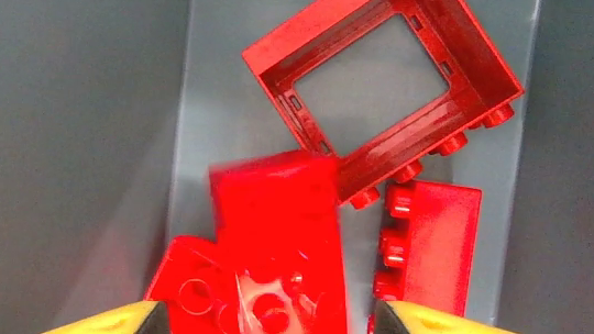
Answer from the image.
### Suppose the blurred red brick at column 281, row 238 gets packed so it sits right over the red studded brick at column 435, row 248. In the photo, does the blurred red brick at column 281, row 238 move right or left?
right

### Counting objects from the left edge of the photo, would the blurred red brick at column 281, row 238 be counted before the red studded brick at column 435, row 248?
yes

